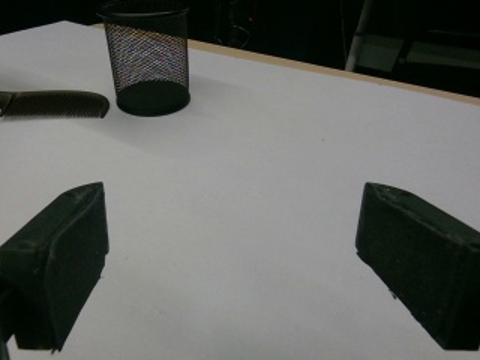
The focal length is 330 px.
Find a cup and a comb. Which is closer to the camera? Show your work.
Cup: at (144, 23), depth ≈ 28.2 cm
Comb: at (54, 102), depth ≈ 35.2 cm
Comparison: 28.2 < 35.2
Closer to the camera: cup
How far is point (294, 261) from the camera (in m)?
0.20
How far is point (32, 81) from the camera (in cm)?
41.2
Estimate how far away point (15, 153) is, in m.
0.28
